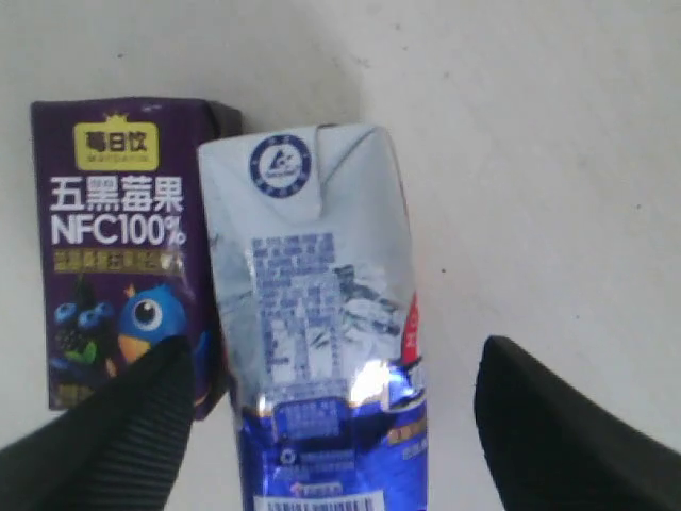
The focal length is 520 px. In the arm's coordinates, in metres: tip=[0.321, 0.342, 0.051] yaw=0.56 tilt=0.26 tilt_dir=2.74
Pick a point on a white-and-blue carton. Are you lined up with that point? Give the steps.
White-and-blue carton: at (314, 320)
Spot straight below the gripper: (337, 367)
Offset right in the picture ≈ -0.005 m
Offset up in the picture ≈ 0.010 m
Picture right, in the arm's axes = (cos(yaw), sin(yaw)) = (cos(0.56), sin(0.56)) = (0.847, 0.531)
Picture up, in the arm's axes = (-sin(yaw), cos(yaw)) = (-0.531, 0.847)
Move = offset right × picture right + offset up × picture up = -0.005 × (0.847, 0.531) + 0.010 × (-0.531, 0.847) = (-0.010, 0.006) m
Target = tip + move = (0.321, 0.342) + (-0.010, 0.006) = (0.311, 0.348) m
Length of the move = √((-0.010)² + 0.006²) = 0.012 m
Lined up (within 0.02 m)? 0.012 < 0.02, so yes
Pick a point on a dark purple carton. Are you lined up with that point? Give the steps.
Dark purple carton: at (112, 245)
Spot straight below the gripper: (337, 367)
Offset right in the picture ≈ -0.063 m
Offset up in the picture ≈ 0.023 m
Picture right, in the arm's axes = (cos(yaw), sin(yaw)) = (cos(0.56), sin(0.56)) = (0.847, 0.531)
Picture up, in the arm's axes = (-sin(yaw), cos(yaw)) = (-0.531, 0.847)
Move = offset right × picture right + offset up × picture up = -0.063 × (0.847, 0.531) + 0.023 × (-0.531, 0.847) = (-0.066, -0.014) m
Target = tip + move = (0.321, 0.342) + (-0.066, -0.014) = (0.255, 0.328) m
Length of the move = √((-0.066)² + (-0.014)²) = 0.067 m
Lined up (within 0.02 m)? 0.067 ≥ 0.02, so no
